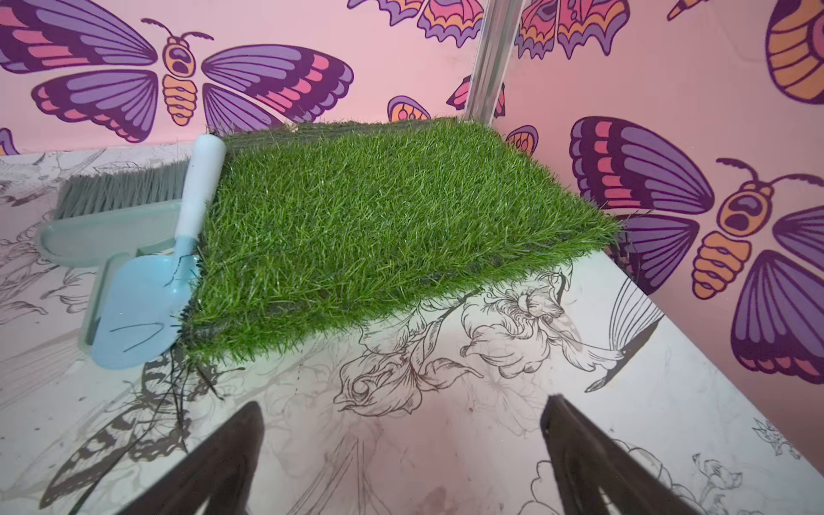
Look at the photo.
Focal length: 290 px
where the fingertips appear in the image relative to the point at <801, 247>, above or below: below
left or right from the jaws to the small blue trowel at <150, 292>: left
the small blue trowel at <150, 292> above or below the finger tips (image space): above
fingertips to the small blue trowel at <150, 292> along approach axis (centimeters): 10.4
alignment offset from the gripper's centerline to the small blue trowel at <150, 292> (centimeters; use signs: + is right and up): (-17.7, -2.5)
